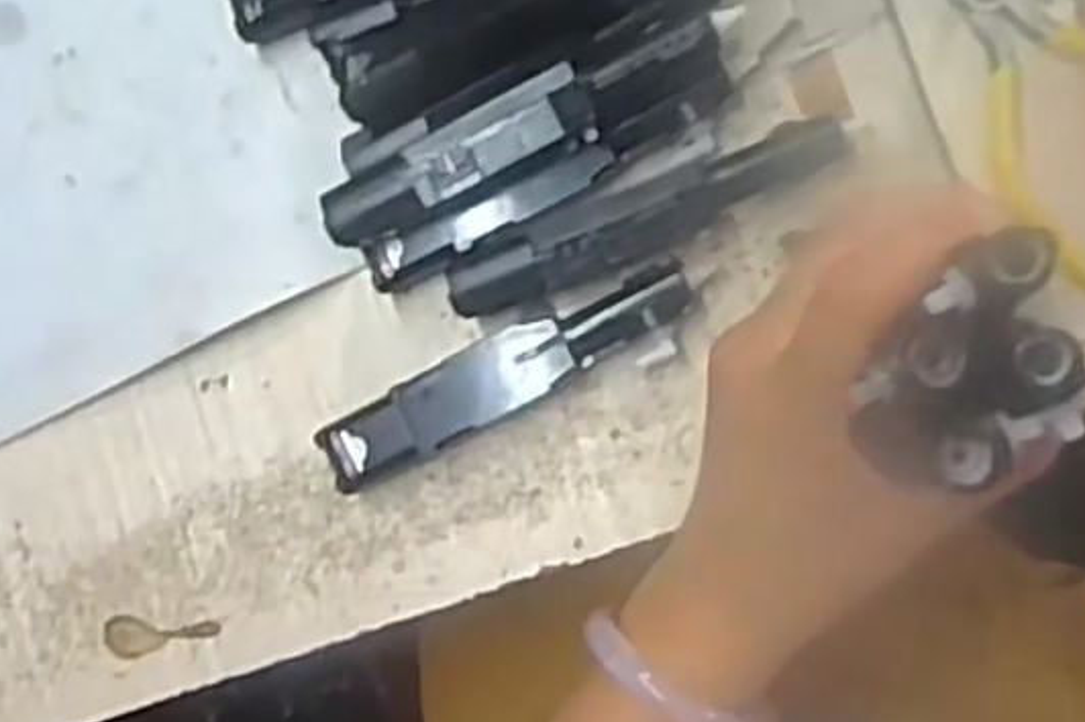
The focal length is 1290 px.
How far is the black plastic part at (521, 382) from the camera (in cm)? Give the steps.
Opposite edges: (329, 469), (687, 273)
Real size ~ 12.5 cm
Size in the image = sqrt((687 - 329)**2 + (469 - 273)**2) = 408 px
Depth = focal length * real size / size in the image = 1290 * 12.5 / 408 = 39.5 cm
